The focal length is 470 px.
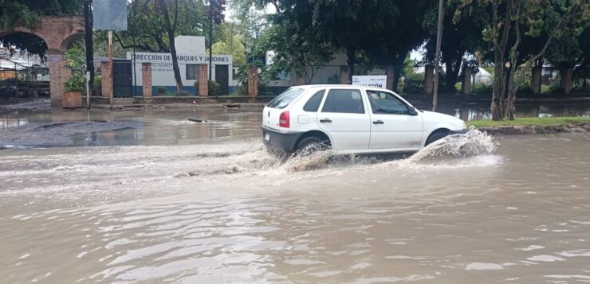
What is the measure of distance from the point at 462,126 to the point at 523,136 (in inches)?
185

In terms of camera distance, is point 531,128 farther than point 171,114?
No

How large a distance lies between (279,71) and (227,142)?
18.0 m

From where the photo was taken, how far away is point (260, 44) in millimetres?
32375

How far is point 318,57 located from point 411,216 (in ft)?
83.0

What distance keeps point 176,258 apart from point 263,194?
2474mm

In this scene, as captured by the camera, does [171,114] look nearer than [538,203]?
No

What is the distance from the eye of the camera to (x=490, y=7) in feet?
83.0

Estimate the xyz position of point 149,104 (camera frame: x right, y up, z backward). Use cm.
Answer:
(-757, 195, -2467)

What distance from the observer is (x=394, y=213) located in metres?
5.89

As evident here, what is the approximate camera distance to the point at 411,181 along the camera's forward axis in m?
7.66

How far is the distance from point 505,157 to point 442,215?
501cm

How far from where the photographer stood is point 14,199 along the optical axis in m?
6.40

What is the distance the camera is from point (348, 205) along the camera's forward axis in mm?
6227

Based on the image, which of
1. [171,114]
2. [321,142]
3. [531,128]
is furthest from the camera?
[171,114]

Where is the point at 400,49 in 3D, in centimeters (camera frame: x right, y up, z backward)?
(699, 612, -3136)

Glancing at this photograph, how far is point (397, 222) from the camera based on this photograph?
5539 millimetres

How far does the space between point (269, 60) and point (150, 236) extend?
28.5 metres

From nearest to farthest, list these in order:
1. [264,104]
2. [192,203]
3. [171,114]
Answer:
[192,203]
[171,114]
[264,104]

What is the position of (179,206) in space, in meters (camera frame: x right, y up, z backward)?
(-1.48, -0.83, -6.09)

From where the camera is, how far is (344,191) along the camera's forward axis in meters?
7.02

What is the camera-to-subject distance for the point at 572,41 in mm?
26625

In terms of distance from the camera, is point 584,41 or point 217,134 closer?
point 217,134
